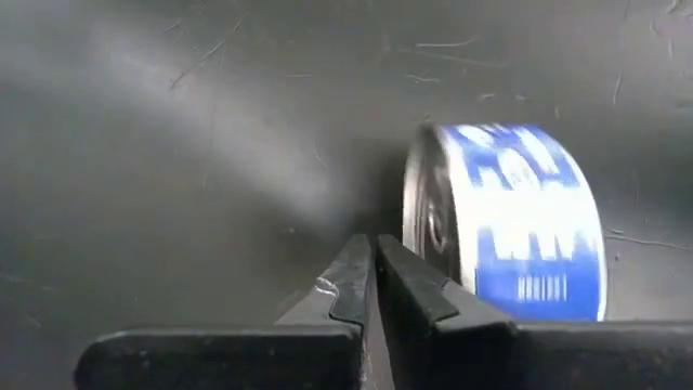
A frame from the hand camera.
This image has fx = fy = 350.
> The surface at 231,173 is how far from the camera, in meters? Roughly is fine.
0.17 meters
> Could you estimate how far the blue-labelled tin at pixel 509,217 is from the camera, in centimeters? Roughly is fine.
9 centimeters
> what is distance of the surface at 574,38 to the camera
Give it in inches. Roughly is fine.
6 inches
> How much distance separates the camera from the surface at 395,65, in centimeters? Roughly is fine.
16 centimeters
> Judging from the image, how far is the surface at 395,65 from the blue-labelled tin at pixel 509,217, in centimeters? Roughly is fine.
10 centimeters
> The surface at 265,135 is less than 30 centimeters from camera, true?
Yes
